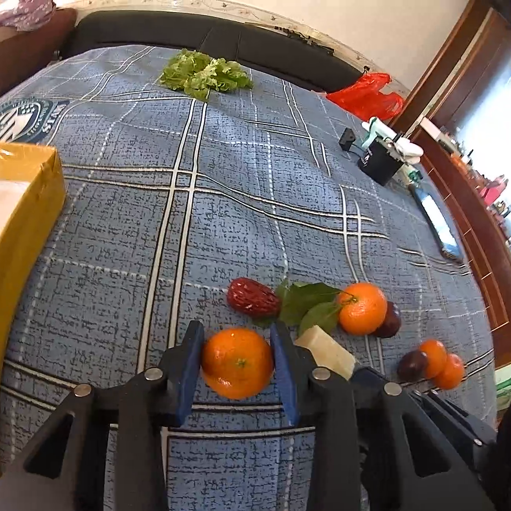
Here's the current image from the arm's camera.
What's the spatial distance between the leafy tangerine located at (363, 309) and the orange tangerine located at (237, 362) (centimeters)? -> Approximately 9.2 centimeters
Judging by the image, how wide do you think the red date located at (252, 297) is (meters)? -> Approximately 0.020 meters
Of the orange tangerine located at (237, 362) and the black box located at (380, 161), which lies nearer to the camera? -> The orange tangerine
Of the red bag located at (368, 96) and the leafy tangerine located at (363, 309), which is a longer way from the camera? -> The red bag
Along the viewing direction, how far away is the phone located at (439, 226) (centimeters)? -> Approximately 30.1 centimeters
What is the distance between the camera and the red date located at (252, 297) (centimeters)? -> Approximately 13.2 centimeters
